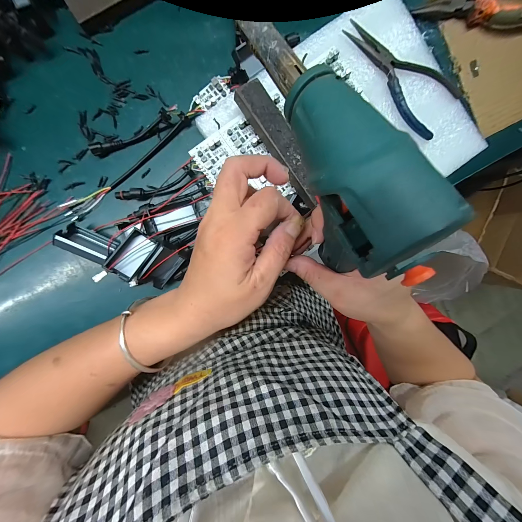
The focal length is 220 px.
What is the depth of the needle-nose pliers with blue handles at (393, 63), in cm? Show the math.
Edge pixels: (350, 19), (431, 139)
Actual size ≈ 16.4 cm
Apparent size = √((431 − 350)² + (139 − 19)²) = 145 px
Depth = focal length × actual size ÷ apparent size = 220 × 16.4 ÷ 145 = 24.9 cm
